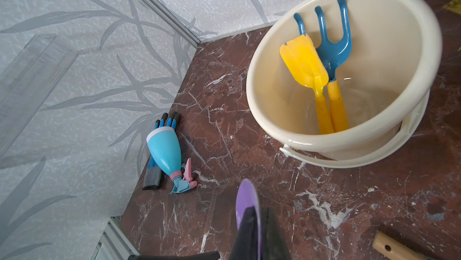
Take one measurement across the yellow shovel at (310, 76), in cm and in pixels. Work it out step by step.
True size ≈ 13.6 cm
Opposite edges: (292, 40), (330, 117)
Apparent size = √((330 - 292)² + (117 - 40)²) = 86 px
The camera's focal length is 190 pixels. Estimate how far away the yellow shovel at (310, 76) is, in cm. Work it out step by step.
Distance from the camera = focal length × true size / apparent size = 190 × 13.6 / 86 = 30.0 cm
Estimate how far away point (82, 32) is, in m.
0.583
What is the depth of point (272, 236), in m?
0.071
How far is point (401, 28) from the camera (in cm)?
21.7
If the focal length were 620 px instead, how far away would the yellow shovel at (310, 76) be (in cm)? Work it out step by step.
Distance from the camera = focal length × true size / apparent size = 620 × 13.6 / 86 = 98.0 cm
